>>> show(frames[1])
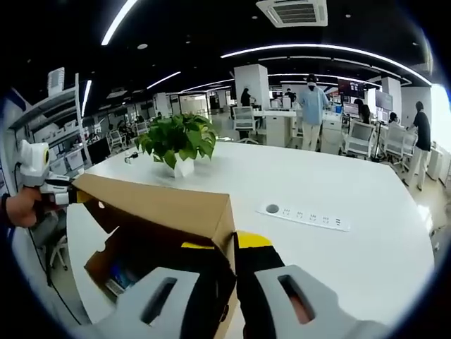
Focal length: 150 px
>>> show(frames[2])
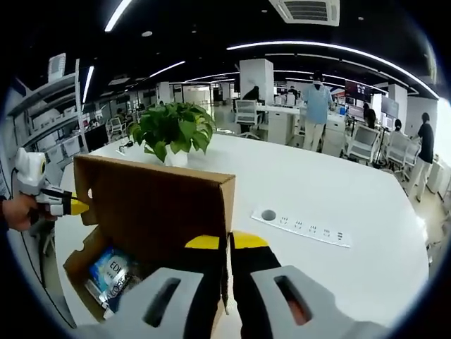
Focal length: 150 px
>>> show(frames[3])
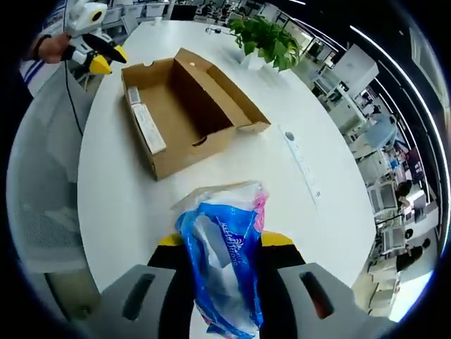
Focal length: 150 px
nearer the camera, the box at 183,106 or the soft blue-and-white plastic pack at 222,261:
soft blue-and-white plastic pack
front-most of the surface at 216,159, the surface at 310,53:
surface at 216,159
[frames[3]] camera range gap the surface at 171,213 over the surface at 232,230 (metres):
0.16
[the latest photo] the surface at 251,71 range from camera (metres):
0.61
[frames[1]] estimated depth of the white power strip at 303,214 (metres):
0.38
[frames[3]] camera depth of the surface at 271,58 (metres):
0.51
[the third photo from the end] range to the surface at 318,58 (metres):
3.07
